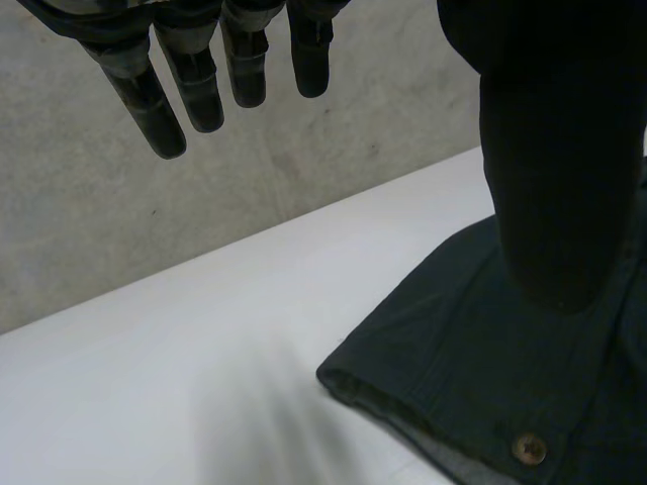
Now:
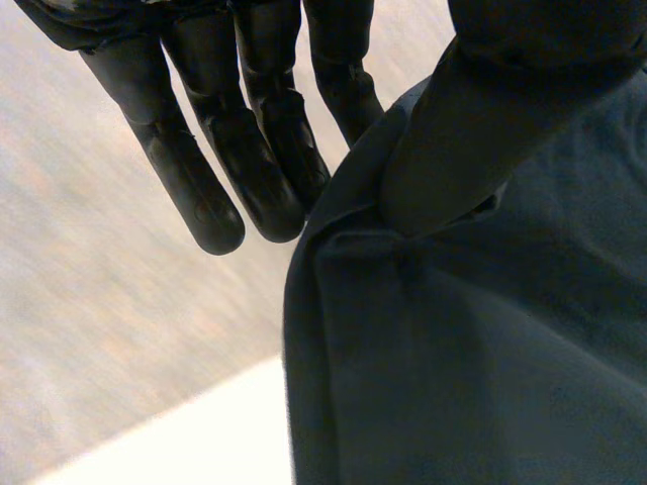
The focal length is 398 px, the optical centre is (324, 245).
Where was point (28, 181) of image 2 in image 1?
out of view
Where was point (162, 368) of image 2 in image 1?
[136, 239]
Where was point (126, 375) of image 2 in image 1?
[99, 243]
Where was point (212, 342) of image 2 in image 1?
[188, 217]
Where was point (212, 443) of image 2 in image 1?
[191, 305]
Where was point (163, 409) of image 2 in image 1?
[136, 280]
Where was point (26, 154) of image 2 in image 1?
out of view
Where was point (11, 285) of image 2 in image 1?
out of view
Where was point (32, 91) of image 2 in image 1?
out of view
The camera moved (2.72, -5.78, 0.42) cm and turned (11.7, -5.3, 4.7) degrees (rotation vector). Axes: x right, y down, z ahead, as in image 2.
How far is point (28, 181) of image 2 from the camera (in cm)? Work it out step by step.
Same point in image 1: out of view, so can't triangulate
Estimated depth ≈ 58.9 cm
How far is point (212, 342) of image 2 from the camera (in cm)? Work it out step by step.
Same point in image 1: (188, 217)
Lens distortion: small
Without the rotation = (188, 217) rotated by (-11.7, 5.3, -4.7) degrees = (229, 308)
Parallax in y = 308 - 342 = -34 px
Pixels from centre = 308 - 245 = 63 px
Depth = (focal length × move down - pixels from centre × move ahead) / parallax = (398 × (-5.78) - 63 × 0.42) / (-34) = (-2300.44 - 26.46) / (-34) = -2326.9 / (-34) = 68.4 cm
